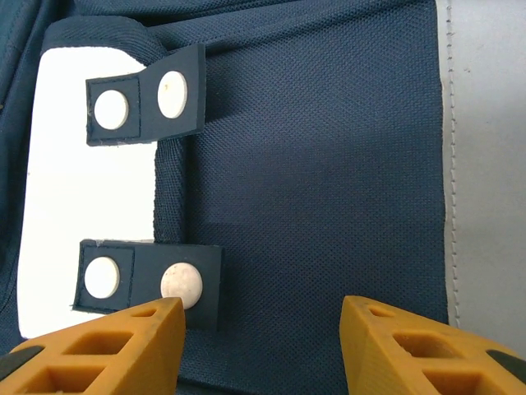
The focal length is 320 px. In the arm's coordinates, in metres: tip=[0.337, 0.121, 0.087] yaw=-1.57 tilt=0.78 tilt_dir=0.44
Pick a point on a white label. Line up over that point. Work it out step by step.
White label: at (82, 206)
Going straight down, the gripper lands at: (279, 307)
Offset right in the image ≈ -0.072 m
Offset up in the image ≈ 0.036 m
Image right, in the arm's axes = (cos(yaw), sin(yaw)) = (cos(-1.57), sin(-1.57)) = (0.001, -1.000)
Image up, in the arm's axes = (-sin(yaw), cos(yaw)) = (1.000, 0.001)
Move = offset right × image right + offset up × image up = -0.072 × (0.001, -1.000) + 0.036 × (1.000, 0.001) = (0.036, 0.072) m
Goal = tip + move = (0.337, 0.121) + (0.036, 0.072) = (0.373, 0.193) m
Distance to move = √(0.036² + 0.072²) = 0.080 m
Lined up already (within 0.02 m)? 0.080 ≥ 0.02, so no
